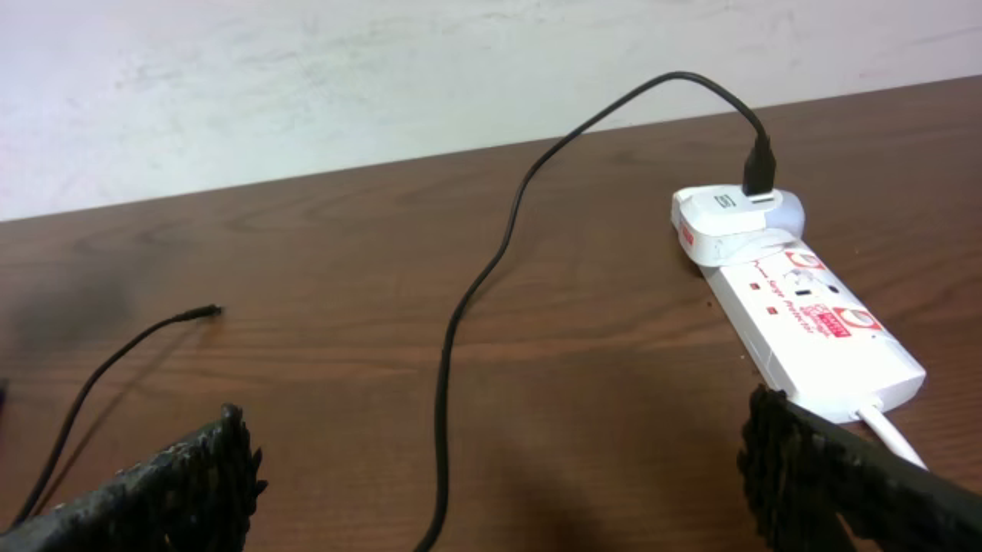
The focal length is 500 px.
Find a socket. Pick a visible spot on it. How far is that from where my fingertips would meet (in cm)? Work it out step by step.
Where the fingertips would meet: pixel (485, 456), depth ≈ 9.5 cm
Socket: pixel (806, 313), depth ≈ 27.0 cm
Ahead = object depth − fingertip depth = 27.0 − 9.5 = 17.5 cm
Right of the fingertips ≈ 17.5 cm
Down from the fingertips ≈ -1.3 cm
Straight-line distance = √(ahead² + right² + down²) = √(17.5² + 17.5² + (-1.3)²) = 24.8 cm
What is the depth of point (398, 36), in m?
0.527
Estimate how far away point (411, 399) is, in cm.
30.1
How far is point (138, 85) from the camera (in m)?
0.559
